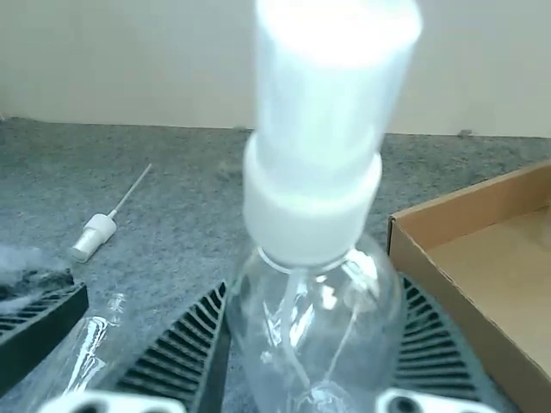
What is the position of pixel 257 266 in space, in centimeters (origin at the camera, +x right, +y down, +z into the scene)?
(-0.7, 1.5, 9.5)

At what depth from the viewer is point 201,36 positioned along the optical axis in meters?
0.465

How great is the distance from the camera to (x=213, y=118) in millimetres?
524

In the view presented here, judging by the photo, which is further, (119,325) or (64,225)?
(64,225)

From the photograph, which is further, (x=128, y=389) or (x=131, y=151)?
(x=131, y=151)

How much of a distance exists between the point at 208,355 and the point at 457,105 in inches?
15.92

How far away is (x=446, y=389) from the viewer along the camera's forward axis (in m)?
0.080

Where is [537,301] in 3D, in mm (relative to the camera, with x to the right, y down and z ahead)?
(157, 59, 242)

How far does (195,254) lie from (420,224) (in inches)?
7.04

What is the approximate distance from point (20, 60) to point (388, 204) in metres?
0.597

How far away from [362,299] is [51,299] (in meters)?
0.107

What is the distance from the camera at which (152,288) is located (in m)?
0.295

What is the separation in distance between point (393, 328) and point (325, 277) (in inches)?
0.91

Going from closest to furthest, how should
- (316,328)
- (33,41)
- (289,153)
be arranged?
(289,153) < (316,328) < (33,41)

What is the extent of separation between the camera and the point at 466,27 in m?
0.368

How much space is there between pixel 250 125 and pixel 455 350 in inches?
17.94

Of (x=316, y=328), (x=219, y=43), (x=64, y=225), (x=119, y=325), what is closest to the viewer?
(x=316, y=328)

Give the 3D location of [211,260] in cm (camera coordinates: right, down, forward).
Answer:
(-6.0, 4.3, 31.4)

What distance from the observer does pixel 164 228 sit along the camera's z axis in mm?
356

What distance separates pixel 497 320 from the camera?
0.770 feet

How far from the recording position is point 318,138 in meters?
0.064

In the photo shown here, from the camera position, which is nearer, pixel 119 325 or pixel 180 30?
pixel 119 325

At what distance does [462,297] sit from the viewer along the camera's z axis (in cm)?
20.8
